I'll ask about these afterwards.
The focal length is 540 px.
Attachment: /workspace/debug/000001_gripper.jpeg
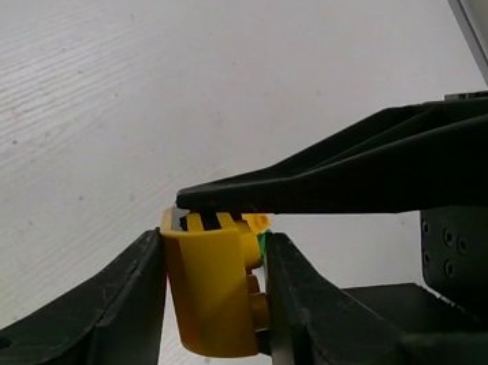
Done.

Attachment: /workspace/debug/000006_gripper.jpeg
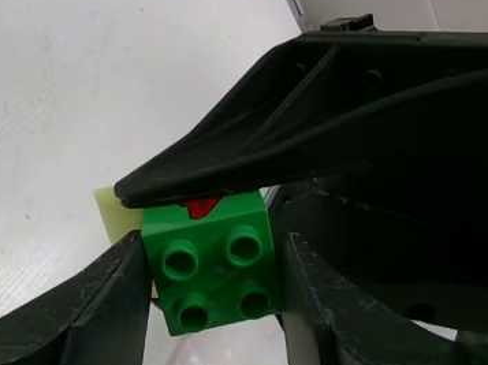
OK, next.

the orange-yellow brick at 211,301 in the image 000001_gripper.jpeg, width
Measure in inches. about 0.8 inches
